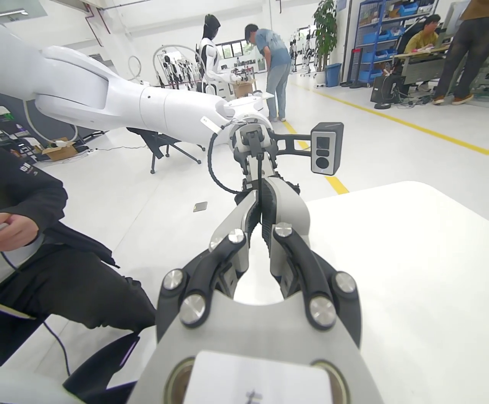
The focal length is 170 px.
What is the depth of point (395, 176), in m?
1.54
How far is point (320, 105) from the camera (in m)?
3.65
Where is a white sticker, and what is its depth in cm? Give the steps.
Pixel: (221, 378)
Opposite edges: (190, 377), (328, 377)
Size in the image = 328 - 190 = 138 px
True size: about 3.5 cm
Depth = focal length * true size / size in the image = 170 * 3.5 / 138 = 4.3 cm
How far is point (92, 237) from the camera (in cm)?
151.0
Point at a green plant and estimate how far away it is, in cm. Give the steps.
Pixel: (325, 16)
Opposite edges: (315, 35), (336, 34)
Size in the image = sqrt((336 - 315)^2 + (35 - 34)^2) = 21 px
True size: about 48.3 cm
Depth = focal length * true size / size in the image = 170 * 48.3 / 21 = 391.0 cm
